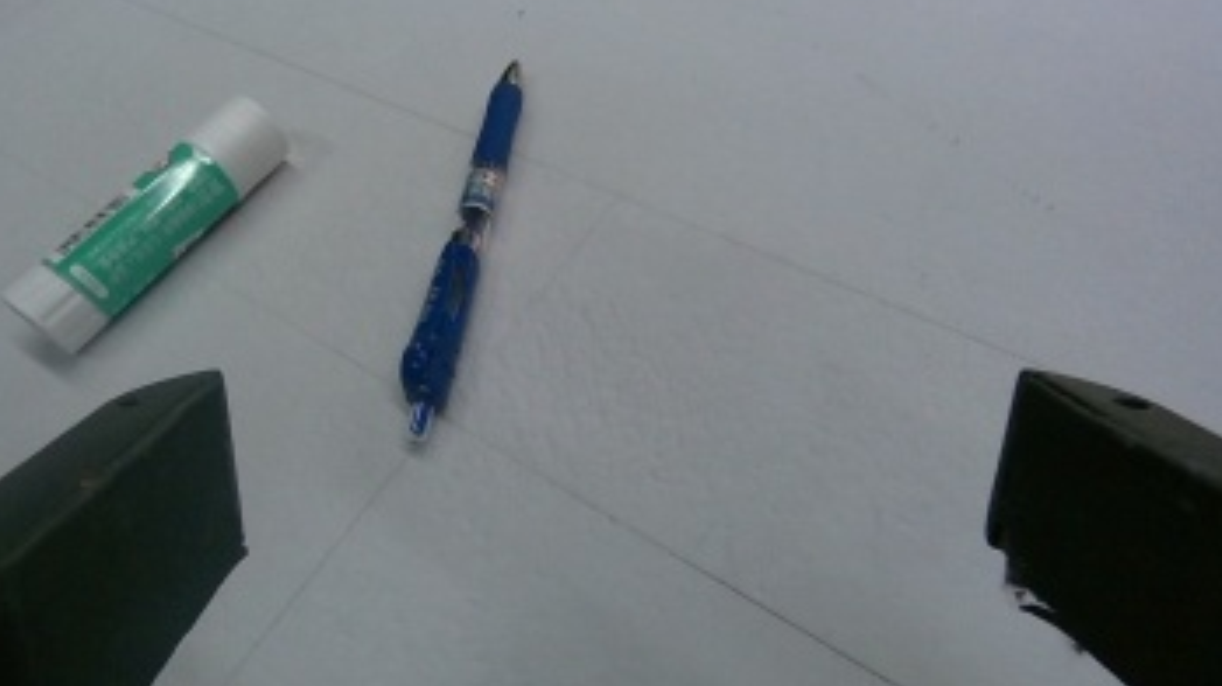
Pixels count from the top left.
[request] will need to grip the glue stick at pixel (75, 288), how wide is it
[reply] 1.0 inches
